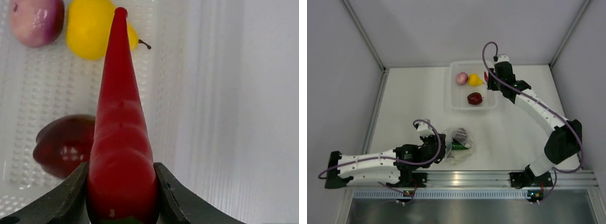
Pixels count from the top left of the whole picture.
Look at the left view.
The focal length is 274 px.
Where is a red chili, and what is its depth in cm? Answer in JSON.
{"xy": [119, 135], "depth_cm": 13.0}
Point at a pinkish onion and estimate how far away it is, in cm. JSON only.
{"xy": [36, 12], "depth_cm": 30.9}
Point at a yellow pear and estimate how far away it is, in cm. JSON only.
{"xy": [89, 26], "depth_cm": 30.0}
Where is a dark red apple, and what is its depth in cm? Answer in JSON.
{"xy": [64, 144], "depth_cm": 27.9}
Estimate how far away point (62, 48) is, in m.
0.37
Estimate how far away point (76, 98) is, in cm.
35.7
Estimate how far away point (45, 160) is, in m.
0.29
